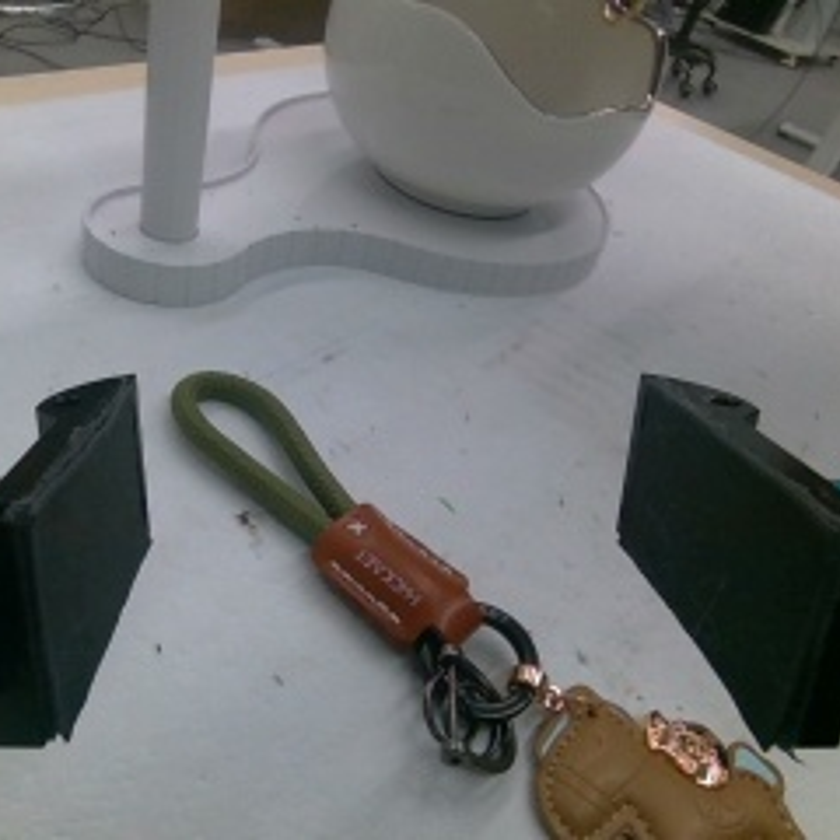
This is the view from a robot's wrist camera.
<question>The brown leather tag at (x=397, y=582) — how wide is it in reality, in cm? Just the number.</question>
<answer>2.1</answer>
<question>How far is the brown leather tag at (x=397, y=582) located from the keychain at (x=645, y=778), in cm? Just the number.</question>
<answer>6.5</answer>
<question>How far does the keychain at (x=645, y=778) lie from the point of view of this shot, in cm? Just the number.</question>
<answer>15.8</answer>
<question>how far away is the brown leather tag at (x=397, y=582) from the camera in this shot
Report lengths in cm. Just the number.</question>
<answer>17.4</answer>
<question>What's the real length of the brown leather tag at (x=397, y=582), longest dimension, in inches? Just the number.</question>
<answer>1.6</answer>
